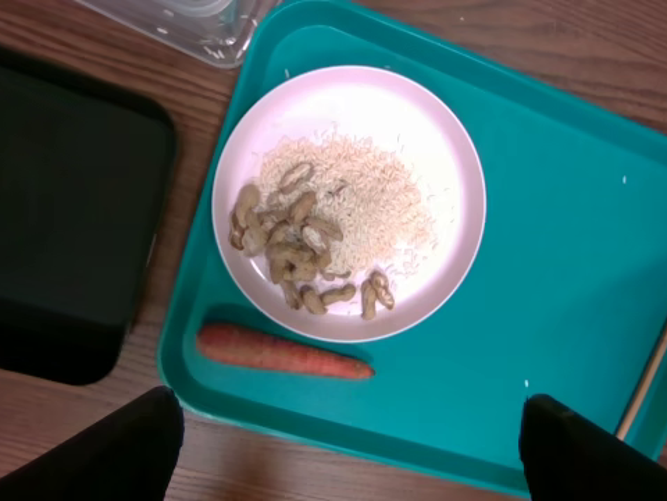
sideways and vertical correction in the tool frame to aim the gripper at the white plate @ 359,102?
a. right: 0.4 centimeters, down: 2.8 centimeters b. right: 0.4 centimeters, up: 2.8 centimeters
b
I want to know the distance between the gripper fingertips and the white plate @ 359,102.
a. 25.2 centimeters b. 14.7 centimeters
a
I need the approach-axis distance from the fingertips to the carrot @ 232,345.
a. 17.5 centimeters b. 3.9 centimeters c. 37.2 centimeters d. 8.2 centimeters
a
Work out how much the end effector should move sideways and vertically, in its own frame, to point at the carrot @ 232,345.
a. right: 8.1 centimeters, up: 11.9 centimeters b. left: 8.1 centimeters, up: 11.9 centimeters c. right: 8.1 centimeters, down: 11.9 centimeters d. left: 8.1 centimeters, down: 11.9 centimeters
d
